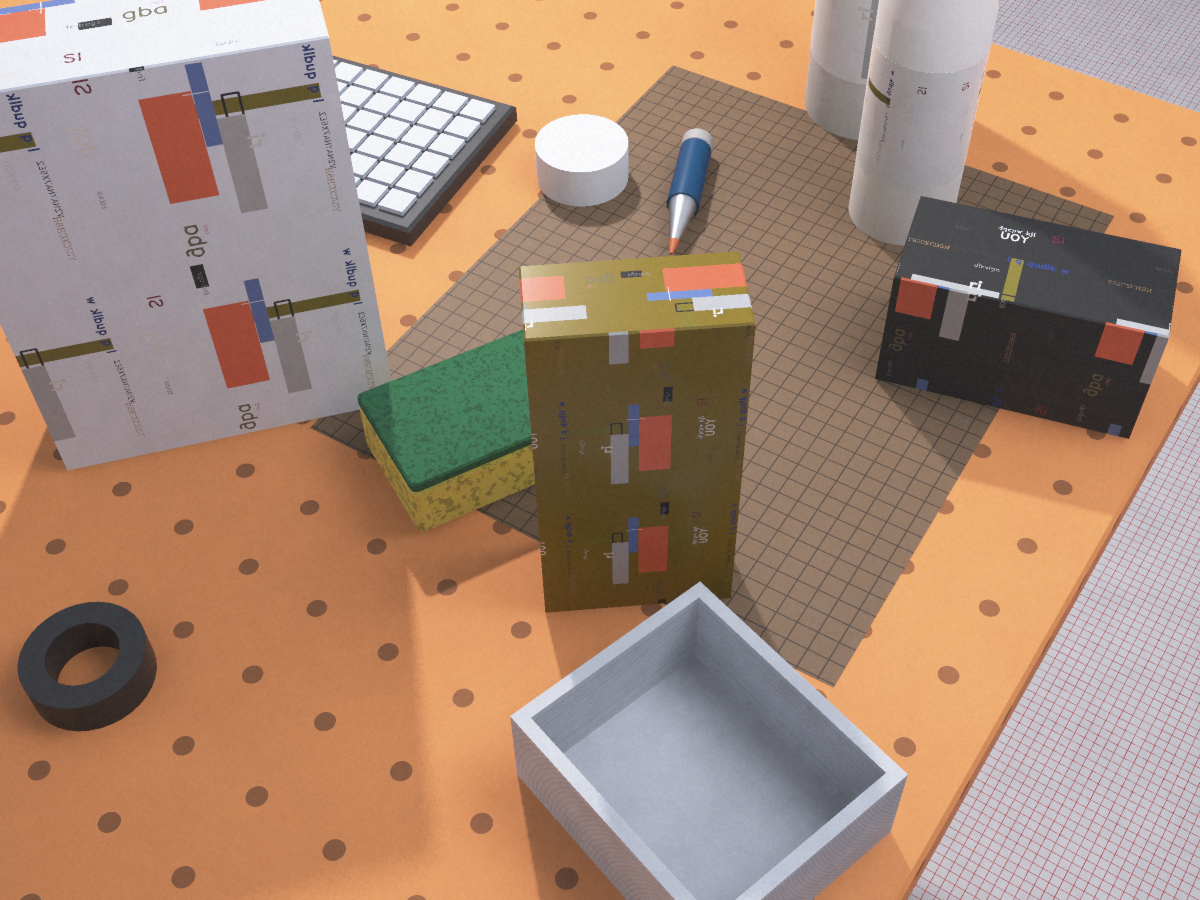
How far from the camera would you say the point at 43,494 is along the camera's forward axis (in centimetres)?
70.9

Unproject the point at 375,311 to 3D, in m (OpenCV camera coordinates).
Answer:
(-0.108, -0.067, 0.695)

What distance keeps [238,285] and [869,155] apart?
35.0 centimetres

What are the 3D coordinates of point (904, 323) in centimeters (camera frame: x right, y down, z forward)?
(15.1, -6.3, 71.5)

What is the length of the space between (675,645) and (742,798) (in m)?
0.07

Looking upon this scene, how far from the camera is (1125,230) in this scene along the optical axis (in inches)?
32.43

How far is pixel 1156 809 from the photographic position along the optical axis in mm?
1608

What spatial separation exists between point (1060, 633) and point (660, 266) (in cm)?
136.0

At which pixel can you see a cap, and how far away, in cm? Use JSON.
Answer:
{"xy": [582, 160], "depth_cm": 83.3}

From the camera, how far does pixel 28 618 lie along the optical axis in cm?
66.1

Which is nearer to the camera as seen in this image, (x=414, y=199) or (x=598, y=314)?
(x=598, y=314)

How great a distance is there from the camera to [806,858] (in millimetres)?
527

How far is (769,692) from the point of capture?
0.60 metres

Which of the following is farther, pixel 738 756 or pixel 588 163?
pixel 588 163

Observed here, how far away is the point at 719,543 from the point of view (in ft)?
2.06

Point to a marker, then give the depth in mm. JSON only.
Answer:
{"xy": [688, 182], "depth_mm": 828}

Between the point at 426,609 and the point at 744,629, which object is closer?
the point at 744,629

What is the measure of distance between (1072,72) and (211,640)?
642 millimetres

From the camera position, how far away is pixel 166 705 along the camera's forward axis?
629 millimetres
